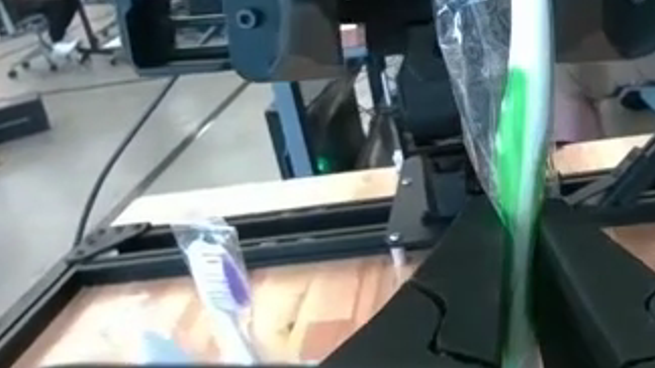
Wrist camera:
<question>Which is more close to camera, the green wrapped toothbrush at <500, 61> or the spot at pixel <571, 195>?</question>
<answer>green wrapped toothbrush at <500, 61></answer>
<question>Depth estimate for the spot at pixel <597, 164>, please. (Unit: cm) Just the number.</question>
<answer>62.0</answer>
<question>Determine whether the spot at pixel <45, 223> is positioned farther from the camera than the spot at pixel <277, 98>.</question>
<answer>yes</answer>
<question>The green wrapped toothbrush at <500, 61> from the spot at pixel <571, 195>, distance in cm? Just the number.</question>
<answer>50.5</answer>
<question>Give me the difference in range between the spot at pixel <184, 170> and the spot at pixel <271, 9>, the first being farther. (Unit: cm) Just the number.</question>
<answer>326.3</answer>
